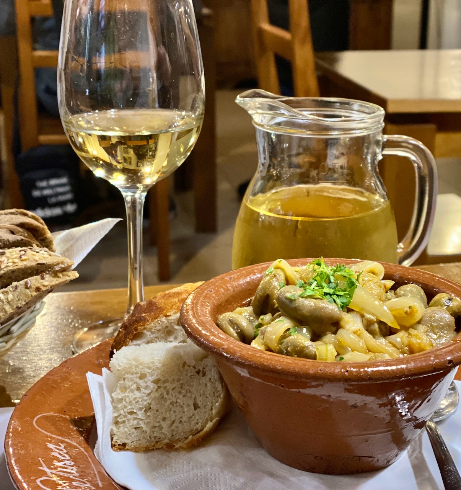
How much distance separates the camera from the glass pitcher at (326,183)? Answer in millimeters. 649 mm
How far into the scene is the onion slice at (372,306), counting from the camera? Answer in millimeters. 505 mm
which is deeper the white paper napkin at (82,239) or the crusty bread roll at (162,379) The white paper napkin
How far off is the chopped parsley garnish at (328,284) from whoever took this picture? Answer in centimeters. 52.2 cm
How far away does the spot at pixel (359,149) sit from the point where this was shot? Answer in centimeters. 64.2 cm
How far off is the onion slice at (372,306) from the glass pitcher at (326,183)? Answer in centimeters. 16.2 cm
